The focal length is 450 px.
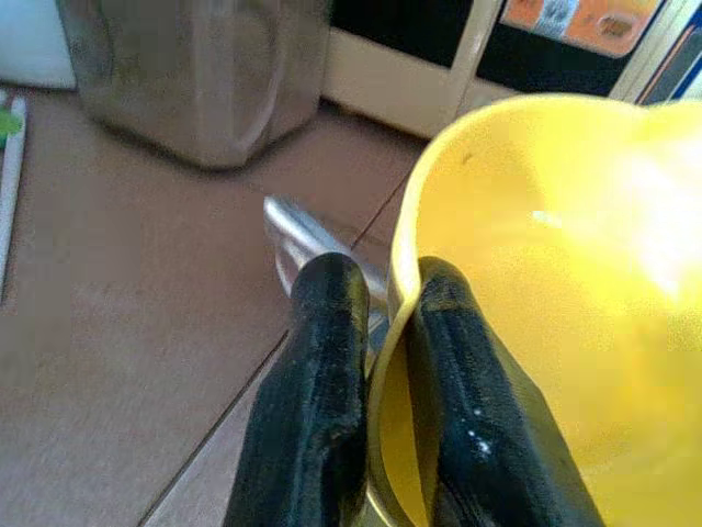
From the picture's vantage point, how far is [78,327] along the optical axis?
6.62 inches

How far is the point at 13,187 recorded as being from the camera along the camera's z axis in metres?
0.206

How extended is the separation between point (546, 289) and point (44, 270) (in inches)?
7.92

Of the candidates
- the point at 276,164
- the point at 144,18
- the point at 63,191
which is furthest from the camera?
the point at 276,164

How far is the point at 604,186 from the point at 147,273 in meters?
0.188

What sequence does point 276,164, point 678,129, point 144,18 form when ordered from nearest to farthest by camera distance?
point 678,129 → point 144,18 → point 276,164

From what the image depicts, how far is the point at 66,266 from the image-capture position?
7.33 inches

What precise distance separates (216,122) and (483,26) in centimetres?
15.3

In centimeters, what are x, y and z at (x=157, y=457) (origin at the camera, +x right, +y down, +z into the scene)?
(-6.5, 6.4, 14.3)

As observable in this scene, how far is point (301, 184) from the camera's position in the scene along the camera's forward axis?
25.8 cm

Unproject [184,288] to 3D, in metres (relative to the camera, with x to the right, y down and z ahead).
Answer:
(-0.075, 0.011, 0.191)

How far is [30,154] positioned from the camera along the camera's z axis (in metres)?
0.226

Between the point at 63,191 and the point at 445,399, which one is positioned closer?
the point at 445,399

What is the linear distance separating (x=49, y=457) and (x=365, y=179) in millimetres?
205

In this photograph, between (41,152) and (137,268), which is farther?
(41,152)

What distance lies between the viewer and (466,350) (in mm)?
65

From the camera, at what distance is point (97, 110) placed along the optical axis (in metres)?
0.245

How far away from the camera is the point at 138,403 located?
0.503 ft

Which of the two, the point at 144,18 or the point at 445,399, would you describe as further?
the point at 144,18

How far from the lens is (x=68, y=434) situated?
142 mm

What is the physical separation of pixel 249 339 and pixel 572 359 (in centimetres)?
12.2

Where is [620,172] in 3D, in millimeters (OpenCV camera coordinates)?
(93, -32, 154)

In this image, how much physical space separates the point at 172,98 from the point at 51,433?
0.154 metres
